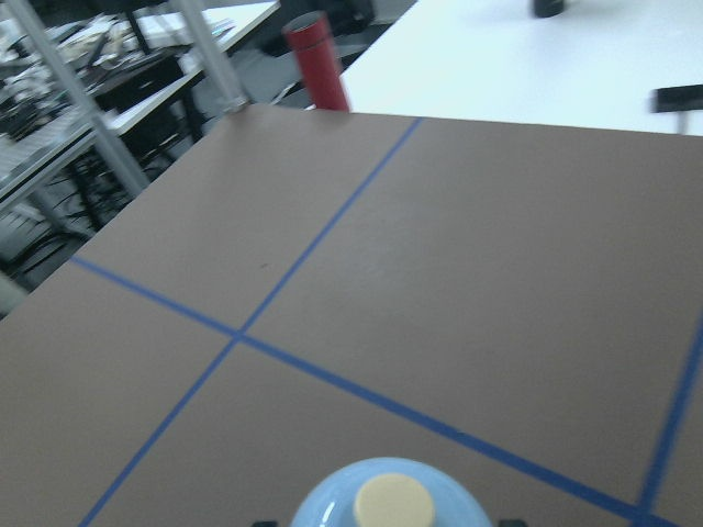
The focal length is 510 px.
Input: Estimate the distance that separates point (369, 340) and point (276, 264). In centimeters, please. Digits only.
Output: 18.3
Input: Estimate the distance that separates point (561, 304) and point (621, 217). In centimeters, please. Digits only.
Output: 12.1
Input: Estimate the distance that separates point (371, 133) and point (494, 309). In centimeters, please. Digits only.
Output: 37.8
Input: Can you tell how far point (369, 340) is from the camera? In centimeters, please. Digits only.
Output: 50.8
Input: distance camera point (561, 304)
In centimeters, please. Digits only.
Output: 46.4
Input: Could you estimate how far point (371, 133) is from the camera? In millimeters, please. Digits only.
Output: 759
